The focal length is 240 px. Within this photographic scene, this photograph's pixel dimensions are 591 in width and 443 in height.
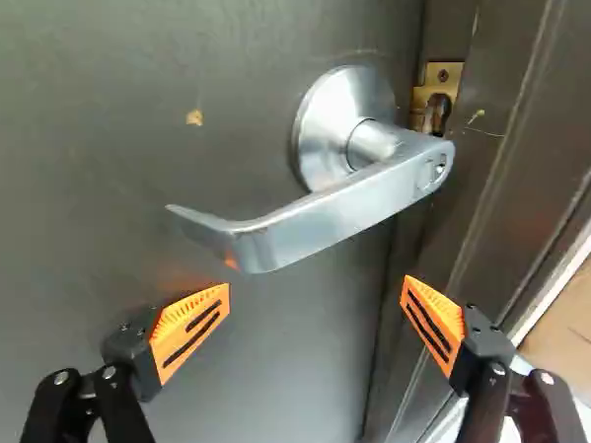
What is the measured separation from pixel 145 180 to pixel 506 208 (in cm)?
21.0

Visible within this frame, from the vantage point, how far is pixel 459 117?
14.6 centimetres

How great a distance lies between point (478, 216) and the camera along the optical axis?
16.0cm

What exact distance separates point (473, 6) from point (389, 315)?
28.7 cm

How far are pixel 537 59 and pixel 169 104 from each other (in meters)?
0.18

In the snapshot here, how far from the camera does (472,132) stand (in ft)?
0.47

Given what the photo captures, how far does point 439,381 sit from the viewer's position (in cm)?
25.6

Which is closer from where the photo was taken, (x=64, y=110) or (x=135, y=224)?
(x=64, y=110)

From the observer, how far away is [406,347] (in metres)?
0.28

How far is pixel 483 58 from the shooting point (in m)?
0.13

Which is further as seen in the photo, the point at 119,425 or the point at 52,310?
the point at 52,310

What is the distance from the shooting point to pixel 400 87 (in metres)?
0.17

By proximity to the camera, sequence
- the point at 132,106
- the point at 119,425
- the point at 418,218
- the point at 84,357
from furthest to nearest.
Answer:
the point at 418,218 → the point at 84,357 → the point at 132,106 → the point at 119,425

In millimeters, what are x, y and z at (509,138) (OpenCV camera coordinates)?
(123, -48, 130)

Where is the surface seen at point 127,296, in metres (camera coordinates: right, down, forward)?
(-0.096, 0.043, 0.137)

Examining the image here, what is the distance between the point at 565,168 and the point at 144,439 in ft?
0.73

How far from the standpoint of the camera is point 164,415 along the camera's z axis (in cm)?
18.3

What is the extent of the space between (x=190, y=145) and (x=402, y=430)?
20.42 inches

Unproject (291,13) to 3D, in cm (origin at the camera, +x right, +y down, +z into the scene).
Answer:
(-0.2, -10.5, 12.0)

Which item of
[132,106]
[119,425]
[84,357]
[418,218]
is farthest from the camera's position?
[418,218]

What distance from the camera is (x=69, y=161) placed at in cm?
10.2

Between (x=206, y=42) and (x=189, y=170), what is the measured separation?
0.191ft

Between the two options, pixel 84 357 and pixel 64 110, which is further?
pixel 84 357
